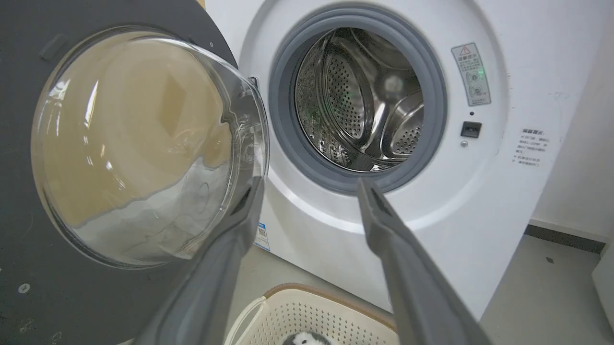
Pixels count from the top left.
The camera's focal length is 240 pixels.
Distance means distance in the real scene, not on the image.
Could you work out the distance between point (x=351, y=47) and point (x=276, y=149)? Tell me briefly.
43.4 centimeters or so.
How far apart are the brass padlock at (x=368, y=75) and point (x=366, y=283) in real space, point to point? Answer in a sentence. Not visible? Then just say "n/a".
n/a
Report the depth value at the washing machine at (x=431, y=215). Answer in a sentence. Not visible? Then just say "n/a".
The camera is 40.1 centimeters from the washing machine at (x=431, y=215).
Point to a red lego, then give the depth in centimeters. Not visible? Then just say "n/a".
n/a
